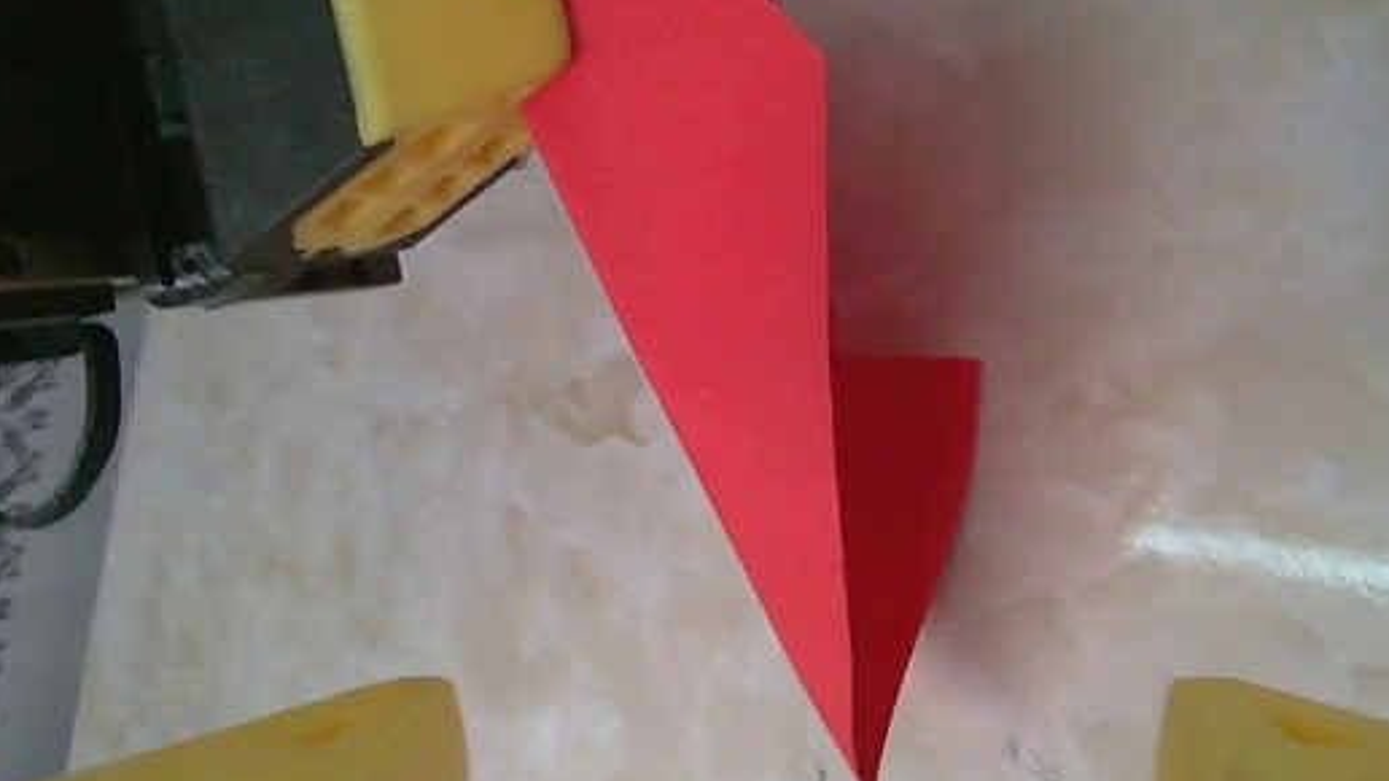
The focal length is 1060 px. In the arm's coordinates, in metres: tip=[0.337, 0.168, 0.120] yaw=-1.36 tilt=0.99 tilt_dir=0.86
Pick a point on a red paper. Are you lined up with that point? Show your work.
Red paper: pixel (679, 136)
Going straight down, the gripper lands at: (1271, 679)
Gap right in the image ≈ -0.049 m
Gap up in the image ≈ 0.083 m
Image right, in the arm's axes = (cos(yaw), sin(yaw)) = (cos(-1.36), sin(-1.36)) = (0.209, -0.978)
Image up, in the arm's axes = (-sin(yaw), cos(yaw)) = (0.978, 0.209)
Move = gap right × image right + gap up × image up = -0.049 × (0.209, -0.978) + 0.083 × (0.978, 0.209) = (0.071, 0.065) m
New position = tip + move = (0.337, 0.168) + (0.071, 0.065) = (0.408, 0.233) m
Distance to move = √(0.071² + 0.065²) = 0.096 m
Lined up (within 0.02 m)? 0.096 ≥ 0.02, so no
